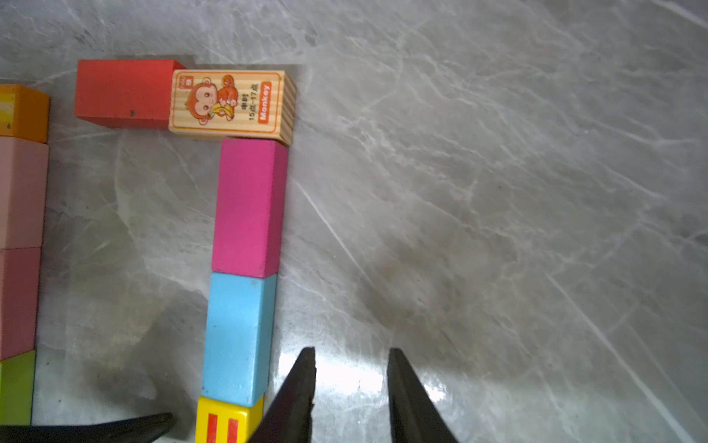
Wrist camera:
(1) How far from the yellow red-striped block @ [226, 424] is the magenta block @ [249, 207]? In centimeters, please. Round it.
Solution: 10
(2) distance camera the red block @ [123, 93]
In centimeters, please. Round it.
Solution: 13
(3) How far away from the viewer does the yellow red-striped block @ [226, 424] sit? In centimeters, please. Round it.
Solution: 12
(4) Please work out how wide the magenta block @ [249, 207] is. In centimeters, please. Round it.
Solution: 3
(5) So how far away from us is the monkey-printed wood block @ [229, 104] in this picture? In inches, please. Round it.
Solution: 5
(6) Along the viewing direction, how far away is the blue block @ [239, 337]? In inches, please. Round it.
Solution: 5
